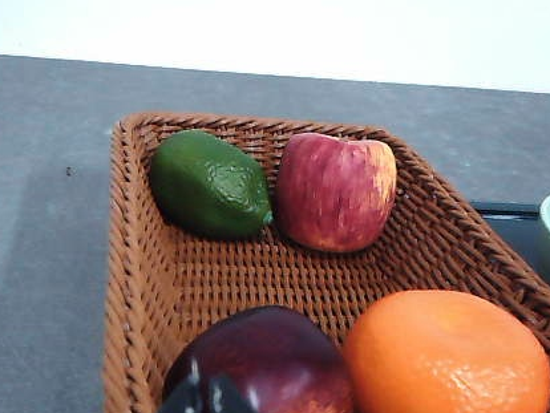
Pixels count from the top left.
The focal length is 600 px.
Q: Packing a shelf left to right in the order shown in the photo, does the green fruit at x=210, y=183 go in before or after the red apple?
A: before
Q: Interpolating halfway from the green fruit at x=210, y=183 toward the red apple, is the new point to the left or right of where you started?
A: right
Q: Which would a tape measure from the camera show a smaller reading for, the red apple or the dark purple fruit at x=275, y=377?
A: the dark purple fruit
Q: Suppose the image is rotated 180 degrees. Which of the red apple or the dark purple fruit at x=275, y=377 would end up nearer the bottom edge?
A: the red apple
Q: Cropping in from just one edge, from which edge, top or bottom, would the dark purple fruit at x=275, y=377 survive longer than the red apple?
A: top
Q: Imagine walking toward the camera from a point far beyond both objects along its line of sight. Which would you reach first, the dark purple fruit at x=275, y=377 or the red apple?
A: the red apple
